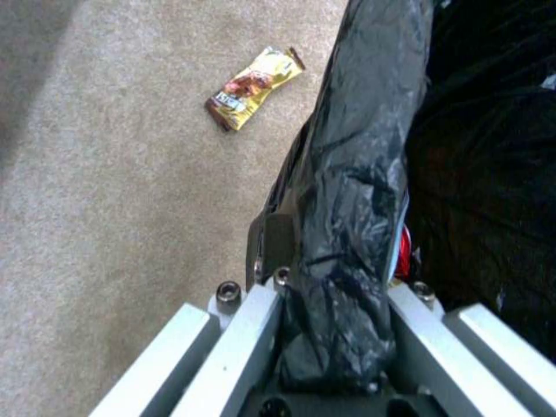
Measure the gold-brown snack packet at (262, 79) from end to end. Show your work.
True size ≈ 19.8 cm
Opposite edges: (216, 121), (295, 51)
Size in the image = √((295 - 216)² + (121 - 51)²) = 106 px
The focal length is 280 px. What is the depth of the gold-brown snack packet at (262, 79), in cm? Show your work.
Distance from the camera = focal length · true size / size in the image = 280 · 19.8 / 106 = 52.3 cm
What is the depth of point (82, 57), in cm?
44.8
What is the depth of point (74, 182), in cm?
41.0
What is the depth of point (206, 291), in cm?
44.7
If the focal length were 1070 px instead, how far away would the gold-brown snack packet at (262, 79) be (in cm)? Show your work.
Distance from the camera = focal length · true size / size in the image = 1070 · 19.8 / 106 = 199.9 cm
